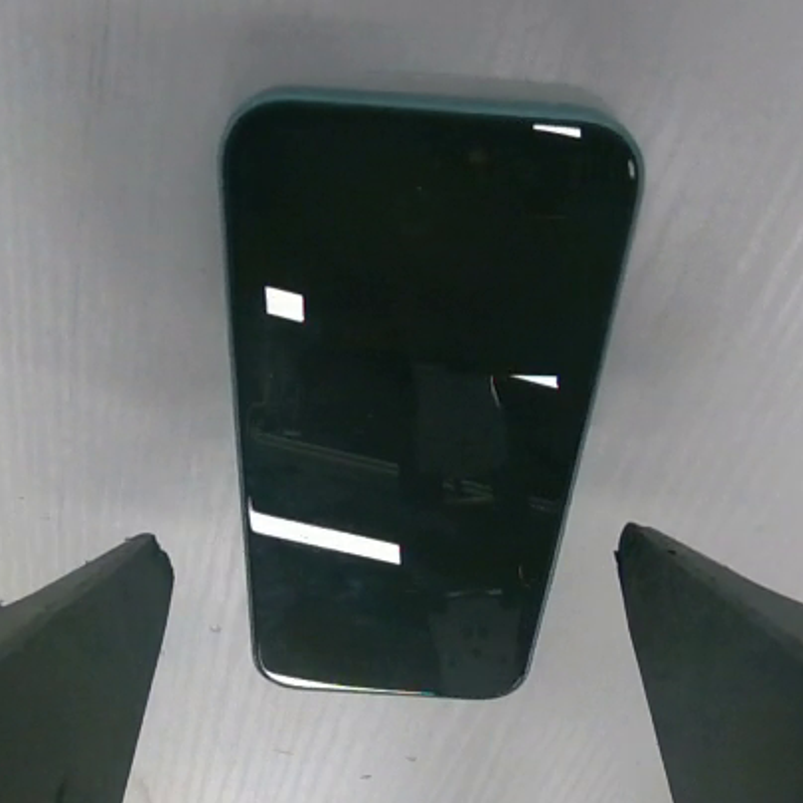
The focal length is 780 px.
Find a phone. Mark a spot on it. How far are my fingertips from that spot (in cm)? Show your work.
Where the fingertips would meet: pixel (392, 543), depth ≈ 14.9 cm
Phone: pixel (426, 251), depth ≈ 14.1 cm
Ahead = object depth - fingertip depth = 14.1 - 14.9 = -0.8 cm
Right of the fingertips ≈ 0.6 cm
Down from the fingertips ≈ -5.4 cm
Distance = √(ahead² + right² + down²) = √((-0.8)² + 0.6² + (-5.4)²) = 5.5 cm
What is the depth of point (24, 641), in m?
0.092
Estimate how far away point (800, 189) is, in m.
0.140
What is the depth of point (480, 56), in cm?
12.8
